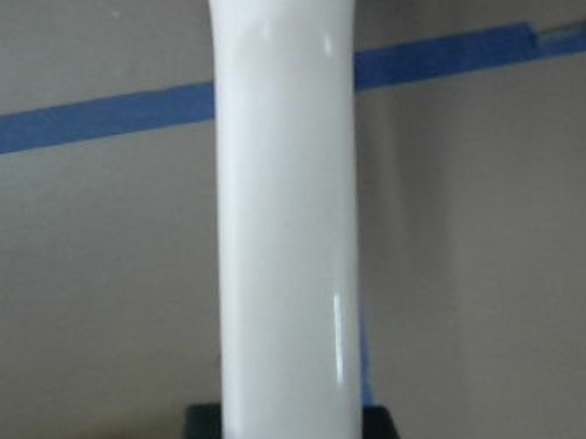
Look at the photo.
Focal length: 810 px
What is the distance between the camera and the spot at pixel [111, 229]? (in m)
0.210 m
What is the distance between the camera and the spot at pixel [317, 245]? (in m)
0.132 m
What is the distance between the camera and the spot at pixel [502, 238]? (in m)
0.223 m
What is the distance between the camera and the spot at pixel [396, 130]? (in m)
0.207 m
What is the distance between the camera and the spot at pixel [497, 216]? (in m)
0.220 m
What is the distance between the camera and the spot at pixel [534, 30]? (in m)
0.199 m
